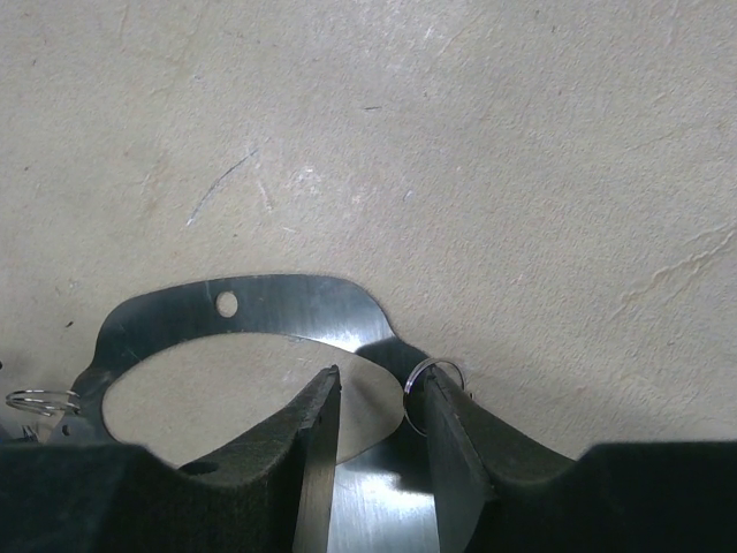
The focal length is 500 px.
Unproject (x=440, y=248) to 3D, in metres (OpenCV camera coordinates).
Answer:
(0.022, -0.009, 0.152)

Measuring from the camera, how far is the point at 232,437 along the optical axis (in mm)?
174

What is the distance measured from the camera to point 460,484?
77 mm

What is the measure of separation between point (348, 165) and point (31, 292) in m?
0.13

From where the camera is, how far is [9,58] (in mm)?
191

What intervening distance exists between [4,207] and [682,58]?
0.24 m

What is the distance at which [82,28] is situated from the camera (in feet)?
0.60

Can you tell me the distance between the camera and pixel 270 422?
0.10 metres

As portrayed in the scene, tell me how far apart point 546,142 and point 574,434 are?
0.09 metres

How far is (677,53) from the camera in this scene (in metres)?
0.13

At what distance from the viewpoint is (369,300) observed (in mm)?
159

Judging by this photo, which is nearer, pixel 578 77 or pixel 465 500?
pixel 465 500

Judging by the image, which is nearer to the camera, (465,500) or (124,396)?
(465,500)

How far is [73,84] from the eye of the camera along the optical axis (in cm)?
18.4

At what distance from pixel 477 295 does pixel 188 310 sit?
0.325ft

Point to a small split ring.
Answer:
(411, 384)

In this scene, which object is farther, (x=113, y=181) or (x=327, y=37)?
(x=113, y=181)

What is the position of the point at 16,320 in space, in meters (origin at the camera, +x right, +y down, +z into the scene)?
(-0.135, 0.017, 0.196)
